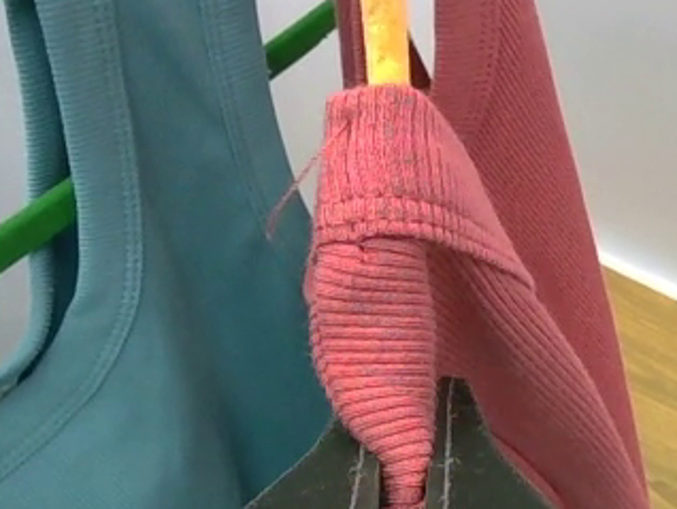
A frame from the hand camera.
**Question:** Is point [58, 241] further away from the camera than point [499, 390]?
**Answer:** yep

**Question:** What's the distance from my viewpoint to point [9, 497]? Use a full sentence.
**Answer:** The scene depth at point [9, 497] is 0.262 m.

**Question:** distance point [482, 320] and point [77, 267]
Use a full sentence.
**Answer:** Between point [482, 320] and point [77, 267], the distance is 0.162 m.

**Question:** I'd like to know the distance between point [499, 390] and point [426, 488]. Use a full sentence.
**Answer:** distance from point [499, 390] to point [426, 488] is roughly 0.049 m

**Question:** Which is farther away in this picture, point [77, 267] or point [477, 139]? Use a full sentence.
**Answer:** Of point [77, 267] and point [477, 139], the one farther from the camera is point [77, 267].

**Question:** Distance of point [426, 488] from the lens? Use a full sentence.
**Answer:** Point [426, 488] has a depth from the camera of 0.094 m.

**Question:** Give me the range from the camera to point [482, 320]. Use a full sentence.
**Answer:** Seen from the camera, point [482, 320] lies at a depth of 0.126 m.

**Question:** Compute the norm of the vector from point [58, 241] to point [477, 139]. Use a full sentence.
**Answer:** A string stretched from point [58, 241] to point [477, 139] would measure 0.143 m.

